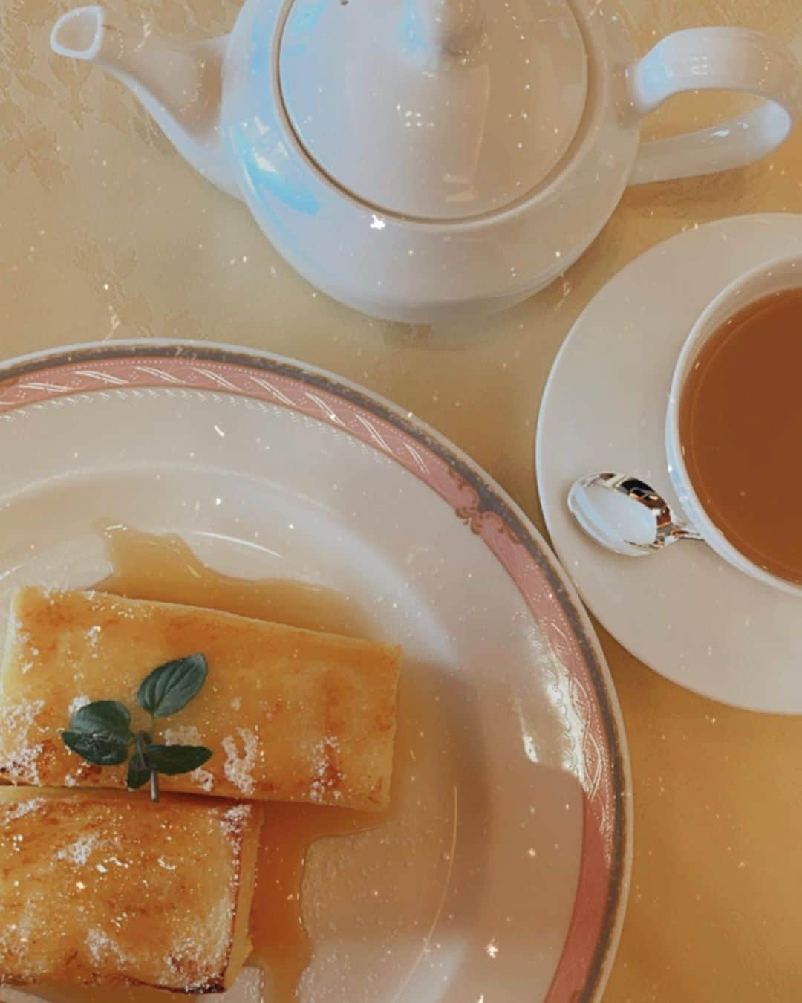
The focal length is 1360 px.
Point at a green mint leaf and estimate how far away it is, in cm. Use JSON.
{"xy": [172, 685], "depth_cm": 42.8}
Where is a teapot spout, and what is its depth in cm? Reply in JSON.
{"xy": [158, 80], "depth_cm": 40.5}
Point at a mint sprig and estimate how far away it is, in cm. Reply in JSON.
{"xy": [139, 747], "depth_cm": 42.3}
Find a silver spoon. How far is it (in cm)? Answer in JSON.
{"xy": [626, 515], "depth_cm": 42.7}
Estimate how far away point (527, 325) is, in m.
0.48
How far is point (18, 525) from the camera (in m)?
0.46
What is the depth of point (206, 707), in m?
0.43
